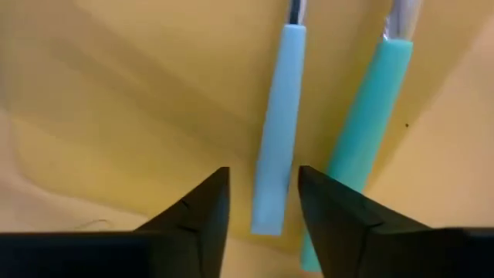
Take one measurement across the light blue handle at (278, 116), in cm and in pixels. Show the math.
Actual span ≈ 1.2 cm
Endpoints: (265, 115), (297, 119)
Apparent span = √((297 - 265)² + (119 - 115)²) = 32 px
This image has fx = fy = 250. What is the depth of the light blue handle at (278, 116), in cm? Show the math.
Depth = focal length · actual span / apparent span = 250 · 1.2 / 32 = 9.4 cm
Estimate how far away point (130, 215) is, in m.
0.135
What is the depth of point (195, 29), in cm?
9.1
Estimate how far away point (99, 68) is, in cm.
9.9
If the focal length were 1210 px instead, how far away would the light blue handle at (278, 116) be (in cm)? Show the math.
Depth = focal length · actual span / apparent span = 1210 · 1.2 / 32 = 45.4 cm
